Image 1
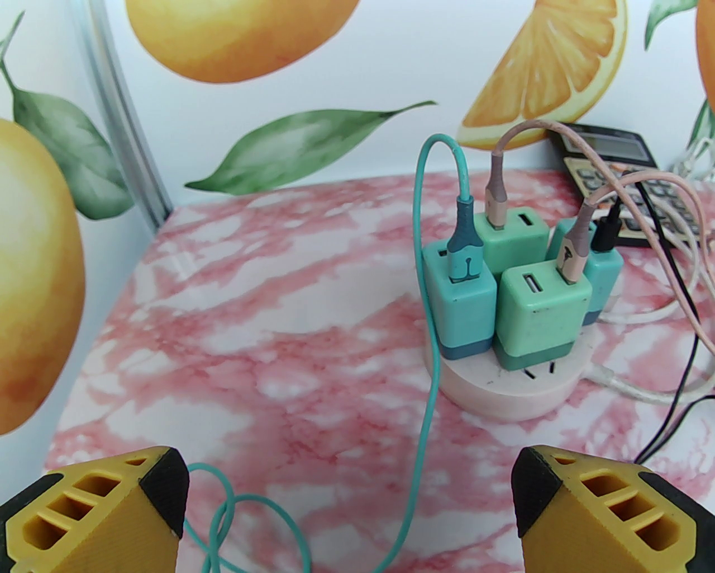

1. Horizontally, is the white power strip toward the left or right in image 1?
Right.
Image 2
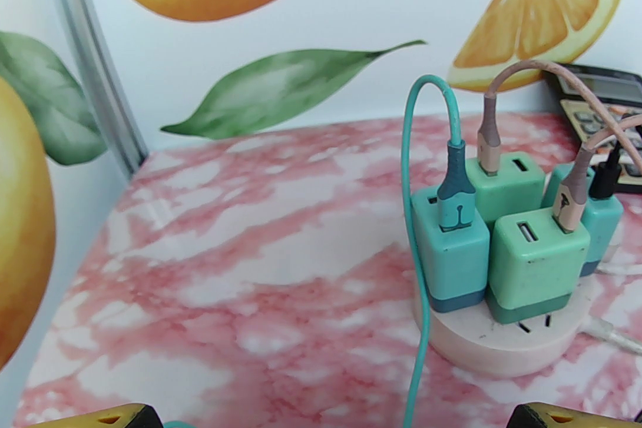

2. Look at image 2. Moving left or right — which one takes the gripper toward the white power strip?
Right.
